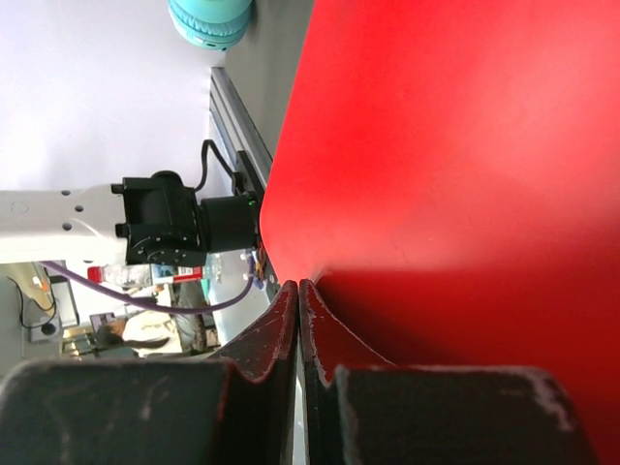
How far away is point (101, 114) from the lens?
0.60 metres

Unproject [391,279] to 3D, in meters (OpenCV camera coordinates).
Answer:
(0.024, 0.013, 0.111)

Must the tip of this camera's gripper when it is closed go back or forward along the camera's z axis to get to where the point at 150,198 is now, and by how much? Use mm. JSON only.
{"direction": "forward", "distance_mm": 222}

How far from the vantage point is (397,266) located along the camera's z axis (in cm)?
10.8

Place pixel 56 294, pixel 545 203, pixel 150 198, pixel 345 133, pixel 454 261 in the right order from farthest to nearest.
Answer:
pixel 56 294 > pixel 150 198 > pixel 345 133 > pixel 454 261 > pixel 545 203

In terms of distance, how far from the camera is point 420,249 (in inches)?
3.93

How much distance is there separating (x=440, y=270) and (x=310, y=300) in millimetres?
41

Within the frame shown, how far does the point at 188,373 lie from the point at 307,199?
0.12 metres

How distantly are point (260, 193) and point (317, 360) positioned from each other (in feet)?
1.21

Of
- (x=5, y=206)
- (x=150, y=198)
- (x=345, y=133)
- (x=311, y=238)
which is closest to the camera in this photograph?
(x=345, y=133)

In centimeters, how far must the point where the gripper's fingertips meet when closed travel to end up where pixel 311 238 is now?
1.9

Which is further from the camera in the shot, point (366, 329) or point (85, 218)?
point (85, 218)

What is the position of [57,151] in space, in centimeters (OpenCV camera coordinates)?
(-41.4, -13.8, 61.6)

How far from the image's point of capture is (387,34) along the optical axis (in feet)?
0.32

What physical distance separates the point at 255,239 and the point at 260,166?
84 millimetres

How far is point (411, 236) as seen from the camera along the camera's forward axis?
102 mm

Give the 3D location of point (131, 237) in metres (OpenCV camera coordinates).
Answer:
(-0.162, 0.002, 0.343)

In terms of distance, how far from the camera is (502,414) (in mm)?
31

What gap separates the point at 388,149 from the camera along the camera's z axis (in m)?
0.10

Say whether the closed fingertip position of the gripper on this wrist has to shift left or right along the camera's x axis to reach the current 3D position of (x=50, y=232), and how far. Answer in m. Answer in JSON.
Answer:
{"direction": "left", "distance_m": 0.215}

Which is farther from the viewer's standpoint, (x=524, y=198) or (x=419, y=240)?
(x=419, y=240)

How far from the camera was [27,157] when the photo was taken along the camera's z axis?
0.60 m

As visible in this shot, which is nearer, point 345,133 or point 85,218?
point 345,133

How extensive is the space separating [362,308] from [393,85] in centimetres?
6.9

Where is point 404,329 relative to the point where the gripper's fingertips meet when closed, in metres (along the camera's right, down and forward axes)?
(0.031, 0.007, -0.038)

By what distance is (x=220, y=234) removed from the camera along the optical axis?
1.327ft
